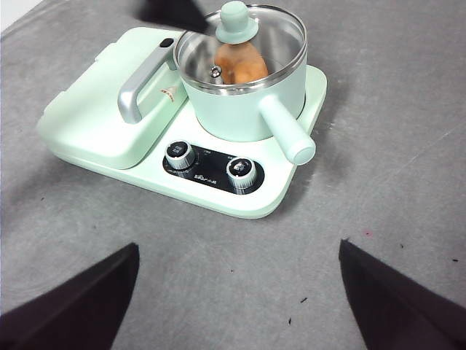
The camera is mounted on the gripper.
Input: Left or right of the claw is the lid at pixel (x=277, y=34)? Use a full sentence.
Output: Aligning the TCP with the lid at pixel (x=277, y=34) requires a shift to the right.
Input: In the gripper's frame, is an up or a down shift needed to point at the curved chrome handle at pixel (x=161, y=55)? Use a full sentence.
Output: In the gripper frame, pointing straight at the curved chrome handle at pixel (x=161, y=55) requires the gripper to move up.
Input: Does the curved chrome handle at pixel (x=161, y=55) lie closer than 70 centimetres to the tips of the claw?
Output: yes
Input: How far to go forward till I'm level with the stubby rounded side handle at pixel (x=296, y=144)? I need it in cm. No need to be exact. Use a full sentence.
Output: The stubby rounded side handle at pixel (x=296, y=144) lies ahead of the gripper tips, along the gripper axis, by 20 centimetres.
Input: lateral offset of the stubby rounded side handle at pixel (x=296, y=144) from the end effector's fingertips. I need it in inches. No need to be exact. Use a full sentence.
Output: Compared with the fingertips, the stubby rounded side handle at pixel (x=296, y=144) sits off to the side by 2 inches to the right.
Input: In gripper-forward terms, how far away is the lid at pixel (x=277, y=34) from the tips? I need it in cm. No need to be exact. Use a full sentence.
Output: Moving straight along its axis, the tool tip reaches the level of the lid at pixel (x=277, y=34) after 35 centimetres.
